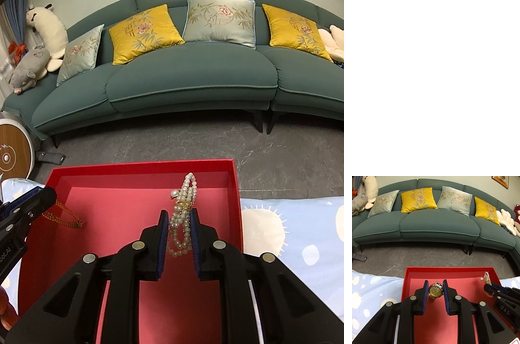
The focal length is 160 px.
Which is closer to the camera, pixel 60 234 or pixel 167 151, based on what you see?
pixel 60 234

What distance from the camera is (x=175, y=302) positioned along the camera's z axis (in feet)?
0.381

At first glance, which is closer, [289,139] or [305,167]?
[305,167]

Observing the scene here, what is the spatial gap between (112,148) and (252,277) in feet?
3.054

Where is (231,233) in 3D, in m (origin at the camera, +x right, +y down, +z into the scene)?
(0.054, 0.057, 0.135)

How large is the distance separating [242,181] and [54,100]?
1072 millimetres

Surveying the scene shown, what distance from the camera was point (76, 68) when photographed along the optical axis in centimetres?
79.5

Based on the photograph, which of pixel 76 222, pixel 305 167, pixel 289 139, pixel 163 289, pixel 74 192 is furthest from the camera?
pixel 289 139

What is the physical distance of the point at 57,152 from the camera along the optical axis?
96.9 centimetres

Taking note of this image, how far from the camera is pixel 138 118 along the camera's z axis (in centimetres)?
100.7

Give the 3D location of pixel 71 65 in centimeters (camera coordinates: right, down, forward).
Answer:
(-71.4, -73.9, 78.9)

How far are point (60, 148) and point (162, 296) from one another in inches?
52.40

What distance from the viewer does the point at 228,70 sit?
47.3 cm

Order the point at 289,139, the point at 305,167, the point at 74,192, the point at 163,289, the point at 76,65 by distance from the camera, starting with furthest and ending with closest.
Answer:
the point at 76,65, the point at 289,139, the point at 305,167, the point at 74,192, the point at 163,289

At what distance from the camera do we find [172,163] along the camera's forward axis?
0.157m

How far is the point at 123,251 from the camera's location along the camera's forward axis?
0.071 metres

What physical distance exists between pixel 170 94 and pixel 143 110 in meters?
0.162

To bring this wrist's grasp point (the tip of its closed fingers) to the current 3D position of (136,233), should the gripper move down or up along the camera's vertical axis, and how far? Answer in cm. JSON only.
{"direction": "down", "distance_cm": 3.1}

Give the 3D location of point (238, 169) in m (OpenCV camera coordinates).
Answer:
(0.272, -0.009, 0.635)

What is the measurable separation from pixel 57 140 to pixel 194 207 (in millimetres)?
1466

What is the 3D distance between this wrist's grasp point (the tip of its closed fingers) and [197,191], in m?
0.059

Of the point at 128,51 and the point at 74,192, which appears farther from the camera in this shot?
the point at 128,51

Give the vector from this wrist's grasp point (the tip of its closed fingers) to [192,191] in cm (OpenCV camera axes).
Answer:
(1.1, -2.0, 0.7)

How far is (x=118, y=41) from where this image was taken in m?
0.707

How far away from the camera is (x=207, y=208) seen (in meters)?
0.168

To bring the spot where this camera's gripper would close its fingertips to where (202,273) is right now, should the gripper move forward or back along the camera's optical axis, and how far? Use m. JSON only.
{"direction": "back", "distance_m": 0.065}

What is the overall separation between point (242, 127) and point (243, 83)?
328mm
